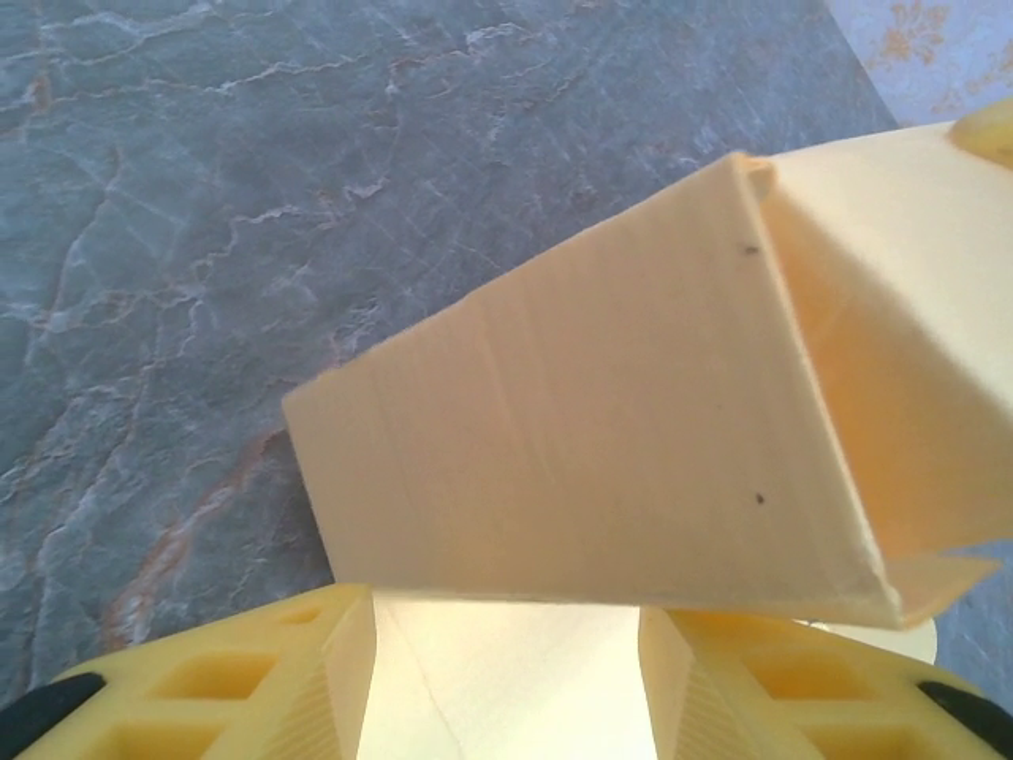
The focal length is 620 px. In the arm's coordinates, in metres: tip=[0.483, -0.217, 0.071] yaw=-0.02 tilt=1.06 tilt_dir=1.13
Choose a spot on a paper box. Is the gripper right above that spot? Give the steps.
Paper box: at (586, 459)
Going straight down, the gripper lands at: (506, 612)
Offset right in the image ≈ -0.010 m, after correcting for the viewing angle (in raw pixels, the point is right of the landing spot)
Offset up in the image ≈ 0.014 m
Image right, in the arm's axes = (cos(yaw), sin(yaw)) = (cos(-0.02), sin(-0.02)) = (1.000, -0.020)
Image up, in the arm's axes = (-sin(yaw), cos(yaw)) = (0.020, 1.000)
Move = offset right · image right + offset up · image up = -0.010 · (1.000, -0.020) + 0.014 · (0.020, 1.000) = (-0.010, 0.014) m
Goal = tip + move = (0.483, -0.217) + (-0.010, 0.014) = (0.473, -0.203) m
Distance to move = √((-0.010)² + 0.014²) = 0.017 m
Lined up (within 0.02 m)? 0.017 < 0.02, so yes
